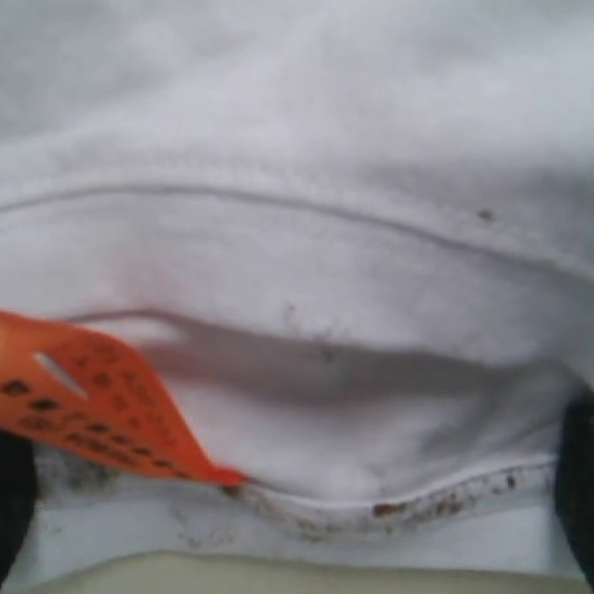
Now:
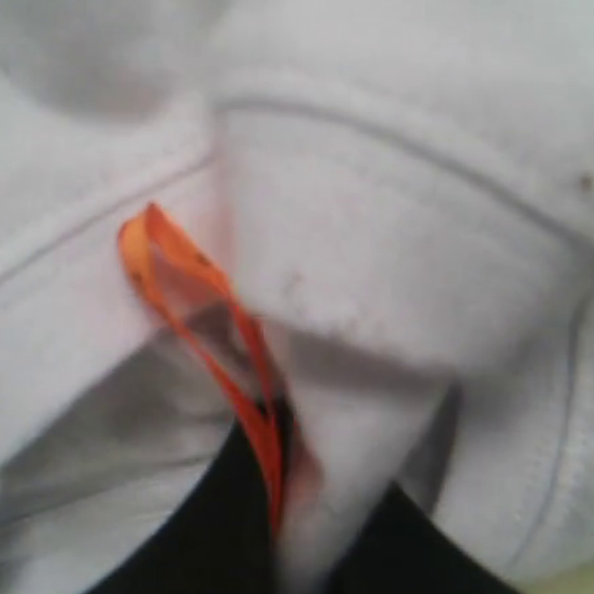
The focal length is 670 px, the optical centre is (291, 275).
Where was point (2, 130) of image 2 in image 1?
out of view
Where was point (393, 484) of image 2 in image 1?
on the gripper
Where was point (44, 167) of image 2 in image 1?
out of view
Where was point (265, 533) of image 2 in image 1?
on the gripper
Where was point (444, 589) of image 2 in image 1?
on the gripper
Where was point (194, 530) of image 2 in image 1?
on the gripper
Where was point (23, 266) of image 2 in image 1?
out of view
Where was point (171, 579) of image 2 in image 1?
on the gripper
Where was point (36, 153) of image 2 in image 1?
out of view
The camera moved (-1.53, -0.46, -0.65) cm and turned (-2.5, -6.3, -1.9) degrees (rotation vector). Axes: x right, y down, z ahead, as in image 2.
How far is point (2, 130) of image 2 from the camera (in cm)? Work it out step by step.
Same point in image 1: out of view, so can't triangulate
Depth ≈ 10.3 cm
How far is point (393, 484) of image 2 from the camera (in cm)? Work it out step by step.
Same point in image 1: it moves with the camera, so can't triangulate
Depth ≈ 8.9 cm
